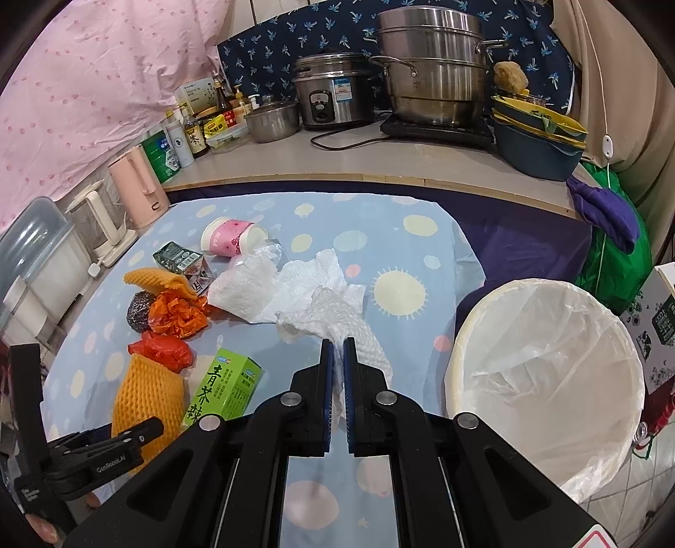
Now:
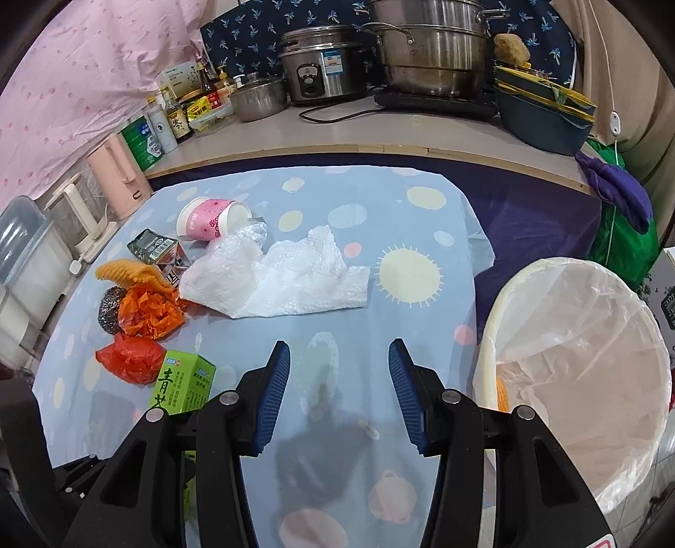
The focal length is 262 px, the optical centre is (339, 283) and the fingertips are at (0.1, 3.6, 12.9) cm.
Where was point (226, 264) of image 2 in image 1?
[248, 278]
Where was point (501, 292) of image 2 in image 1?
[474, 308]
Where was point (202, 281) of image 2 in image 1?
[227, 291]
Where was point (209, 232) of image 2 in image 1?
[230, 250]
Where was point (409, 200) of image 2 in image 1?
[405, 227]
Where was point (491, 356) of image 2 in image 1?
[460, 361]
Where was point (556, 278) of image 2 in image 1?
[529, 297]
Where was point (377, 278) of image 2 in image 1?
[372, 294]
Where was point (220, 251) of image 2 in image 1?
[243, 268]
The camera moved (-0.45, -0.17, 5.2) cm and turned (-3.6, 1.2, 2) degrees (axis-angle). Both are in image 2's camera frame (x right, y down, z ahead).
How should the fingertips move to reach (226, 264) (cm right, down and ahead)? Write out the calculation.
Match in image 1: (248, 278)
Lens distortion: too large to triangulate
Estimated depth ~ 22.0 cm
Right of the camera ~ -10.1 cm
Down from the camera ~ -1.7 cm
Offset = (right, down, depth) - fingertips = (-10.1, -1.7, 22.0) - (0.1, 3.6, 12.9) = (-10.2, -5.3, 9.1) cm
If I closed now, would that point be between the fingertips? no
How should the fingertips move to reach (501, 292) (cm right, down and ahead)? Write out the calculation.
Match in image 1: (474, 308)
Lens distortion: too large to triangulate
Estimated depth ~ 18.8 cm
Right of the camera ~ 13.5 cm
Down from the camera ~ 0.7 cm
Offset = (right, down, depth) - fingertips = (13.5, 0.7, 18.8) - (0.1, 3.6, 12.9) = (13.4, -2.9, 5.9) cm
If I closed now, would that point be between the fingertips? no
